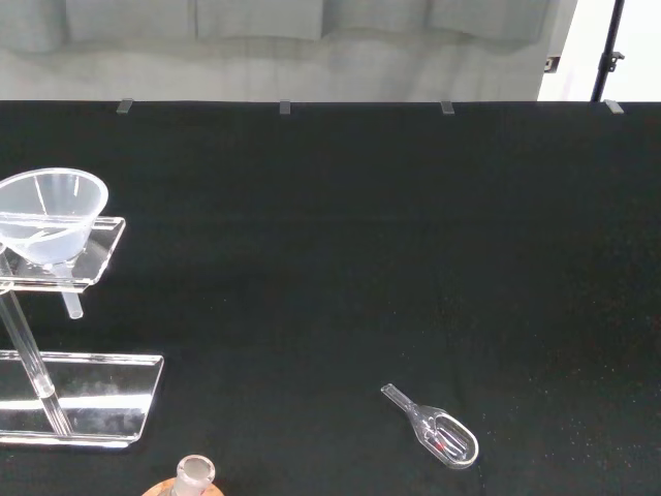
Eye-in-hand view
Query: Pick the nearer of point x=248, y=402 and point x=251, y=63.
Result: Should be point x=248, y=402.
Query: distance camera point x=624, y=421
In cm, please.
Result: Close to 59.1 centimetres.
Query: Need depth of point x=641, y=328 from the camera. In cm, please.
Result: Roughly 68.2 centimetres from the viewpoint.
Query: Which of point x=349, y=335 and point x=483, y=105 is at the front, depth-wise?
Result: Should be point x=349, y=335.
Query: Camera-to-point x=139, y=330 range, in cm?
Result: It's about 66.3 centimetres away.
